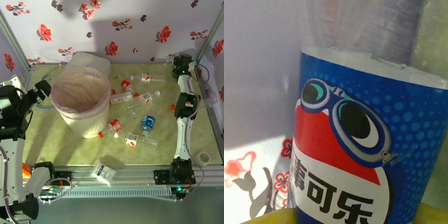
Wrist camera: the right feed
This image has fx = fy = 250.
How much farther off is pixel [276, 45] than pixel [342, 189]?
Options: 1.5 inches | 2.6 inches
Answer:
1.5 inches
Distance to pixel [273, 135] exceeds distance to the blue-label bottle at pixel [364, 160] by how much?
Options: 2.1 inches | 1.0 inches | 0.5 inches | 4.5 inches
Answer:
2.1 inches
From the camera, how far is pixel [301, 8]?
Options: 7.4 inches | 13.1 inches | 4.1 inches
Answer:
4.1 inches
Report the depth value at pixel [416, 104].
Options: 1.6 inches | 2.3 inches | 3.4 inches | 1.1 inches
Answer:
2.3 inches
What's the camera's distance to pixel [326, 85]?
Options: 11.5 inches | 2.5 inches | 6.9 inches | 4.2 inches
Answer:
2.5 inches
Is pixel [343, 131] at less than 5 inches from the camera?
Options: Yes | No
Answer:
Yes
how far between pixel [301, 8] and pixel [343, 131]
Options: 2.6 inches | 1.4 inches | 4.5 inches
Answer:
2.6 inches
